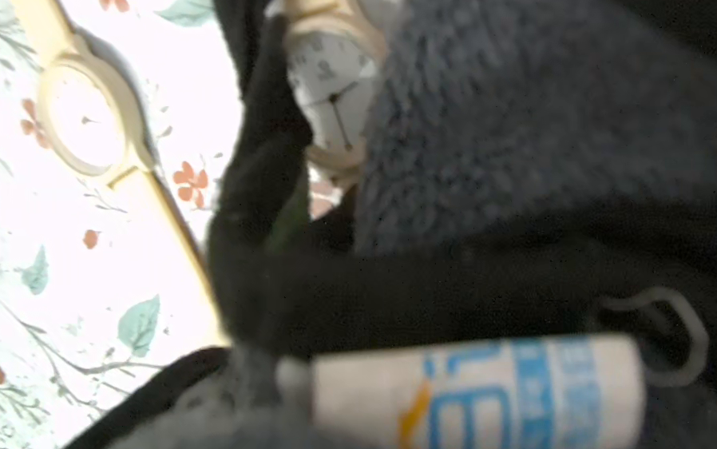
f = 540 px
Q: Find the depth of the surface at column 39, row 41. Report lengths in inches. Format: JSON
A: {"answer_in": 6.1}
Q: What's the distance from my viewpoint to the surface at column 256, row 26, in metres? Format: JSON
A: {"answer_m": 0.116}
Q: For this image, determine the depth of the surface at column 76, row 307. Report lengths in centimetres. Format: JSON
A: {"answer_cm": 19.7}
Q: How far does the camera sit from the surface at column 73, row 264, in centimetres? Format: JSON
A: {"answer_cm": 18.9}
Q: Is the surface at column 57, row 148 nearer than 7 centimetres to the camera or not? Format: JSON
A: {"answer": false}
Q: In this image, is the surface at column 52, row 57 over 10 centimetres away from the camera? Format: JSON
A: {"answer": true}
